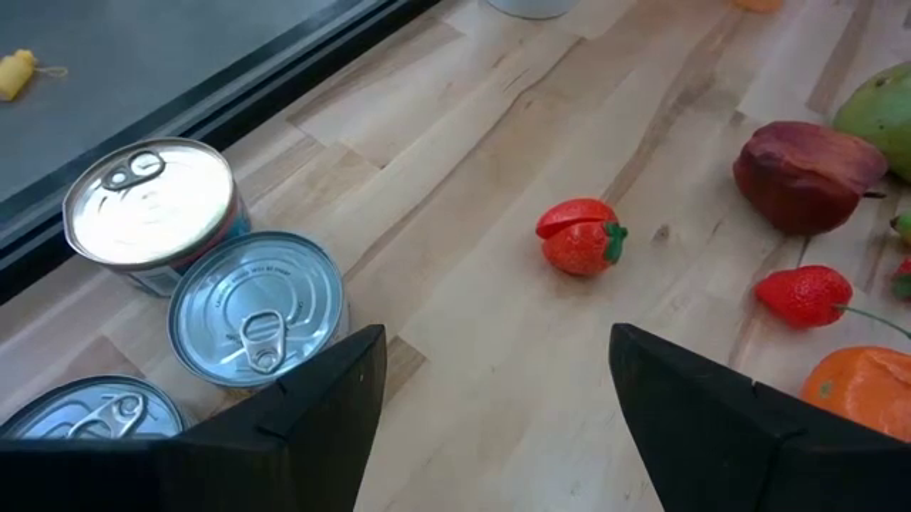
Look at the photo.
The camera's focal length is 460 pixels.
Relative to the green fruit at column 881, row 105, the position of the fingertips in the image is lower.
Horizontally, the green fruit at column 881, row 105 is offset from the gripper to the right.
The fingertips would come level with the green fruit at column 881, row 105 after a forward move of 10 in.
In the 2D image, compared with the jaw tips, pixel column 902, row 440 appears lower.
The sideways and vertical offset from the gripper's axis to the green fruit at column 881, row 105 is 11 in right and 2 in up.
